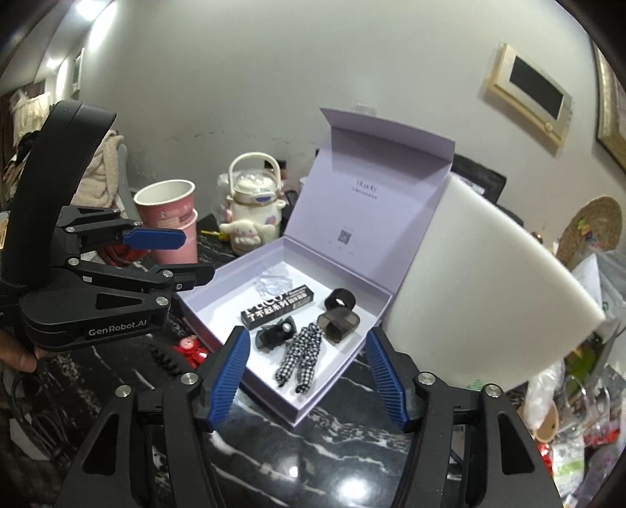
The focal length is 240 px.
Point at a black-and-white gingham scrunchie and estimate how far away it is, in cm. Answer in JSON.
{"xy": [305, 346], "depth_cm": 29.4}
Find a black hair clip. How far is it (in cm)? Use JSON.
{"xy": [272, 335], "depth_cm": 29.0}
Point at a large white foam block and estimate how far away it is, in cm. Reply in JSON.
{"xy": [485, 306], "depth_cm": 18.2}
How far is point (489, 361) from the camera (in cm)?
18.3
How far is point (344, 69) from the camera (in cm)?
42.2
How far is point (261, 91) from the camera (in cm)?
52.1
